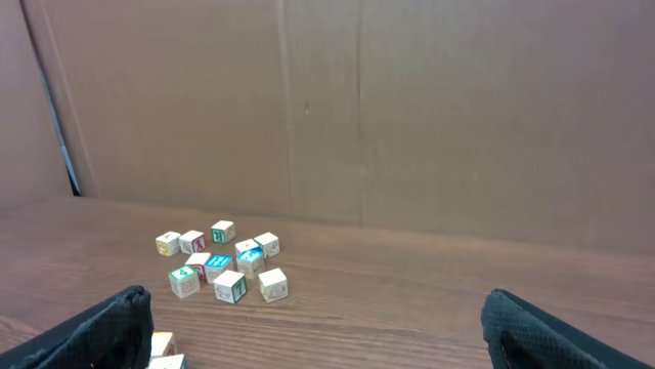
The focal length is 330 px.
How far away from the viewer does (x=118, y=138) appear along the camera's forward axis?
0.850m

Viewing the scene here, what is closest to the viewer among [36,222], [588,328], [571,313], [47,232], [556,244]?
[588,328]

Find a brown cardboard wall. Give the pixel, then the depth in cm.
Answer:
(357,113), 58.6 cm

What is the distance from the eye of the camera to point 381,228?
25.01 inches

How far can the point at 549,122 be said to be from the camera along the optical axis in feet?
1.603

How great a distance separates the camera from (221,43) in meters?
0.642

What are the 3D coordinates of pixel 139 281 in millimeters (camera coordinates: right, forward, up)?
(-283, 505, -150)

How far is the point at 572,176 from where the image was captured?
50.0cm

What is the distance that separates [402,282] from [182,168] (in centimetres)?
57.8

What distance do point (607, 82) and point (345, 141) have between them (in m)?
0.389

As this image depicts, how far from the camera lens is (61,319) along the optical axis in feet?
1.420

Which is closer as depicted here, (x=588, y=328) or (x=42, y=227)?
(x=588, y=328)

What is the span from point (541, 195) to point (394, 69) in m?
0.310

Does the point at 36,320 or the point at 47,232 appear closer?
the point at 36,320

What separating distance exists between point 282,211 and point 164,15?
0.470 m

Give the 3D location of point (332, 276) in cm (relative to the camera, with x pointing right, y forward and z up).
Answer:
(1.1, 49.1, -13.7)

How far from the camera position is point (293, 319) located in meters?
0.410

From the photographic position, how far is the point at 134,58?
0.741 metres
